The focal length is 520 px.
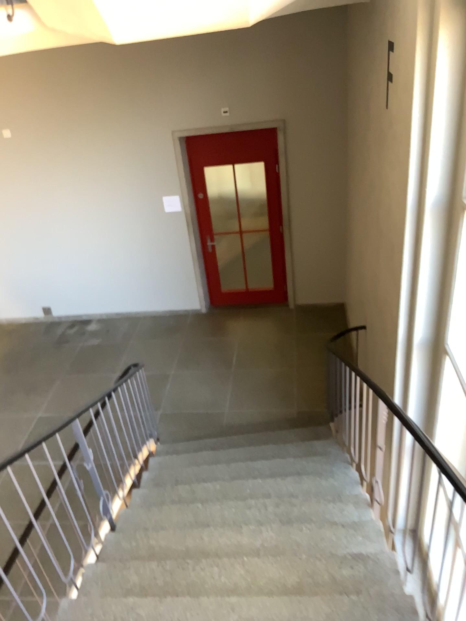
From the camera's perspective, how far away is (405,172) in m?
2.82

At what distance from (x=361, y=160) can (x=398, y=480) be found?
2.71m

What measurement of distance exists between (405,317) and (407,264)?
362 mm

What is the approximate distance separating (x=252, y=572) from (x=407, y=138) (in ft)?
7.67

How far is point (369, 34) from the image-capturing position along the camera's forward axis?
393 cm

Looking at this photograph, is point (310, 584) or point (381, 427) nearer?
point (310, 584)

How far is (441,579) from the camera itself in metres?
3.03

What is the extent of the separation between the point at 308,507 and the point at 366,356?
4.68 feet

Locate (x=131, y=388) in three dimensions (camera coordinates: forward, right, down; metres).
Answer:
(4.24, -0.82, 0.69)

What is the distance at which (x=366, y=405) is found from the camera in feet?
12.3

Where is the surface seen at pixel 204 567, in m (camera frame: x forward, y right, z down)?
(2.66, -0.14, 1.35)

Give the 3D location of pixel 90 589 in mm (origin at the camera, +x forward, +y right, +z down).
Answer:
(2518, -686, 1381)

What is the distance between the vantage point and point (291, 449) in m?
4.22

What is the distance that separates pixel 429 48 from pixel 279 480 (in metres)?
2.77

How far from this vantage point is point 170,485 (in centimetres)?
374

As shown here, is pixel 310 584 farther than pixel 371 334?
No

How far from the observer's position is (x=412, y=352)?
3268 millimetres

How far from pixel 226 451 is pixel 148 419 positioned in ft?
2.31

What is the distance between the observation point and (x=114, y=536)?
304 cm

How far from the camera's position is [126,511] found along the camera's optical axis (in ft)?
11.0
